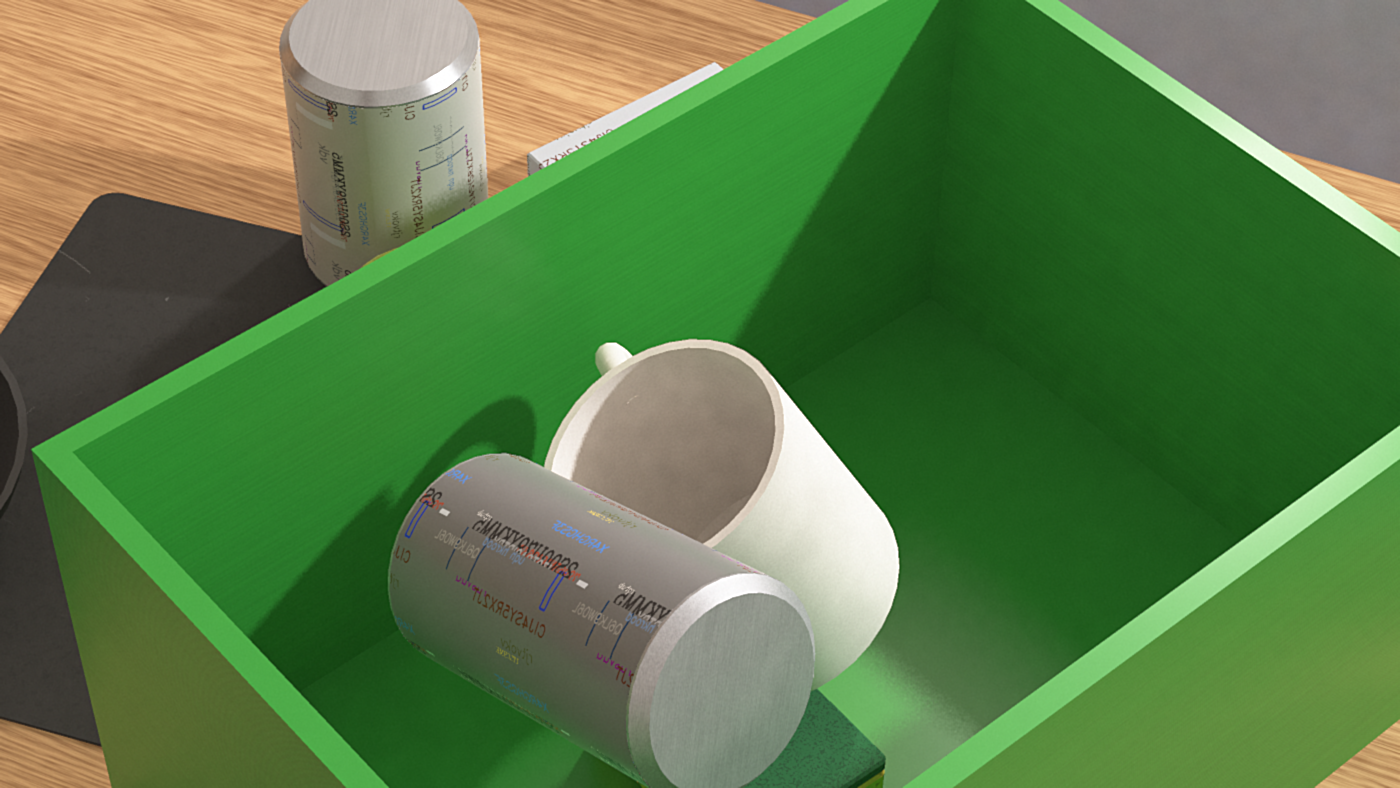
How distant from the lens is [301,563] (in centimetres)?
93.6

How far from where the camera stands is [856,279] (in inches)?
42.06

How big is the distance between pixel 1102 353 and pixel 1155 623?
26.5 cm

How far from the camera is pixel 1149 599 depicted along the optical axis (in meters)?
1.010

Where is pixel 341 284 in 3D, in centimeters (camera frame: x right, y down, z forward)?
(-11.1, -3.4, 87.7)

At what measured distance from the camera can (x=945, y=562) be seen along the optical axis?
1.021 meters

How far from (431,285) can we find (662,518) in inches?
4.59

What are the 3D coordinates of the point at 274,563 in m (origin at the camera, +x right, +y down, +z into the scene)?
(-0.139, 0.055, 0.926)

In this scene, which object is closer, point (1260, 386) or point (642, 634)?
point (642, 634)

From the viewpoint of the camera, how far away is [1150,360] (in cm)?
102.1

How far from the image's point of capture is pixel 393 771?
3.134ft

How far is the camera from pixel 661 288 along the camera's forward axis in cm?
98.4

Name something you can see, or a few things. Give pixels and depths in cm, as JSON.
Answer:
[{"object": "can", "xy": [381, 124], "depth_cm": 103.6}]

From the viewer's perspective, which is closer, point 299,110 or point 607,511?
point 607,511

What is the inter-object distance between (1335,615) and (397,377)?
0.999ft

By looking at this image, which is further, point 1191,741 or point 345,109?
point 345,109

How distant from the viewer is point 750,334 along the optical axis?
1041 mm

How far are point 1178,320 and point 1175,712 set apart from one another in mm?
207
